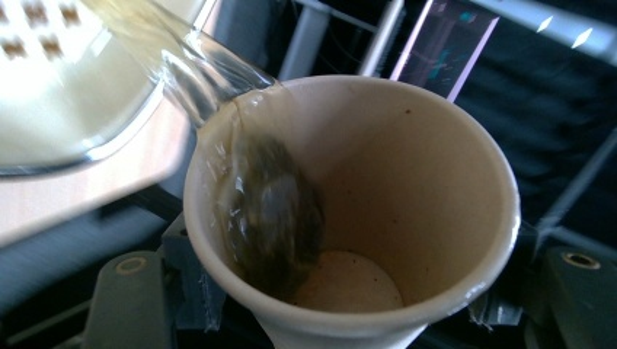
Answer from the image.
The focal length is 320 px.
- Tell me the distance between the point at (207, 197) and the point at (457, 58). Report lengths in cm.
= 181.3
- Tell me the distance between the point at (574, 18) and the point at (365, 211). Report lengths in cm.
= 181.6
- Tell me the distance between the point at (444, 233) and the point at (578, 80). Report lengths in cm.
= 188.9
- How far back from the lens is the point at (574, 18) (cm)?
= 136.0
